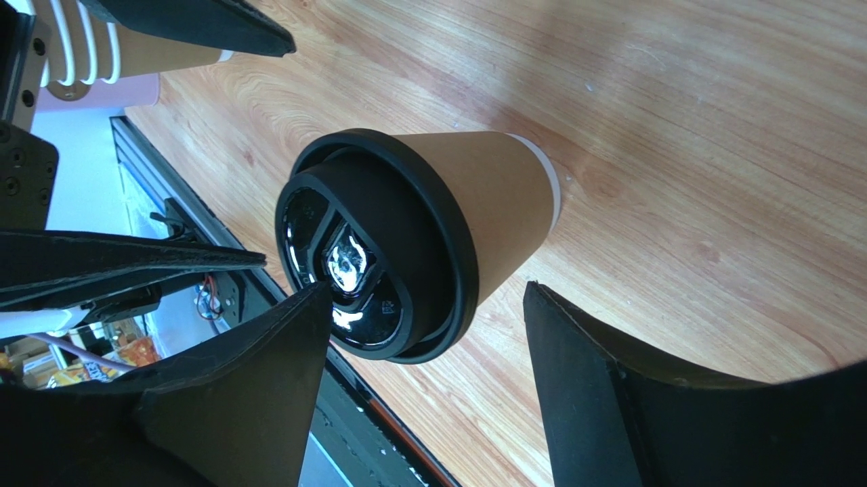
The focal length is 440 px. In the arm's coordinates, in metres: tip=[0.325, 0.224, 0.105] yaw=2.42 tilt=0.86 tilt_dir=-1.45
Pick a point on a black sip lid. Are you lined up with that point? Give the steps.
Black sip lid: at (374, 237)
Spot straight below the gripper: (426, 291)
Offset right in the picture: about -0.001 m
Offset up in the picture: about 0.025 m
Picture right, in the arm's axes = (cos(yaw), sin(yaw)) = (cos(2.42), sin(2.42)) = (-0.751, 0.661)
Picture up, in the arm's axes = (-sin(yaw), cos(yaw)) = (-0.661, -0.751)
Move = offset right * picture right + offset up * picture up = -0.001 * (-0.751, 0.661) + 0.025 * (-0.661, -0.751) = (-0.016, -0.019) m
Goal = tip + move = (0.325, 0.224) + (-0.016, -0.019) = (0.309, 0.205) m
Length of the move = sqrt((-0.016)^2 + (-0.019)^2) = 0.025 m
Lined up (within 0.02 m)? 0.025 >= 0.02, so no
